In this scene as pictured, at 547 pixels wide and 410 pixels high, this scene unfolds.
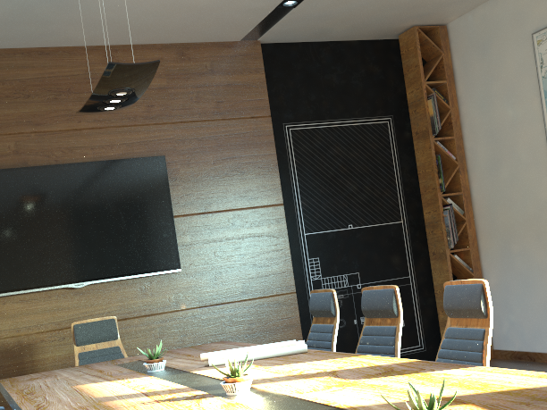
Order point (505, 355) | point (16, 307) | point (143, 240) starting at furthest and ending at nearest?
point (505, 355) → point (143, 240) → point (16, 307)

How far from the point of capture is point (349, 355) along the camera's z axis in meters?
4.35

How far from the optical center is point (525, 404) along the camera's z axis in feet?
8.18

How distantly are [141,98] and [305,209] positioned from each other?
208cm

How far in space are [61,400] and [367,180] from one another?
17.9 ft

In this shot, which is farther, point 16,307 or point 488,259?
point 488,259

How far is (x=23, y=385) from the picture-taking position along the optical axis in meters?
5.09

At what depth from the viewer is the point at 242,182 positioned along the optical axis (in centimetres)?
821

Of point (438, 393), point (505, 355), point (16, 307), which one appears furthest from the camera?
point (505, 355)

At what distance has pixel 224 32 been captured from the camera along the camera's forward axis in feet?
26.4

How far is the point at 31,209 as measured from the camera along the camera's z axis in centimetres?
728

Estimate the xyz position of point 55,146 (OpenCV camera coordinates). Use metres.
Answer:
(-2.07, -0.55, 7.51)

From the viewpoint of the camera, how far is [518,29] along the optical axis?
7.98m

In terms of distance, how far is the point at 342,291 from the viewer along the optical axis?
8610 millimetres

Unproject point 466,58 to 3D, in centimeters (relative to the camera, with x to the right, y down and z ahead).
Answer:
(206, -156, 875)

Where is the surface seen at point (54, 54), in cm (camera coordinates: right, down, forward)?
(-209, -144, 763)

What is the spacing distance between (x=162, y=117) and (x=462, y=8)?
3313 mm

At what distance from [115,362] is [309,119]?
390cm

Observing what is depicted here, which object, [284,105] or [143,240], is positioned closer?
[143,240]

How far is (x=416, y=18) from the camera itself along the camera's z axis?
858 cm

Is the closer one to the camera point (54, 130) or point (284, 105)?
point (54, 130)

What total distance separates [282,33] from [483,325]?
16.2 feet

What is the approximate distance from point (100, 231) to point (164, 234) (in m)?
0.63
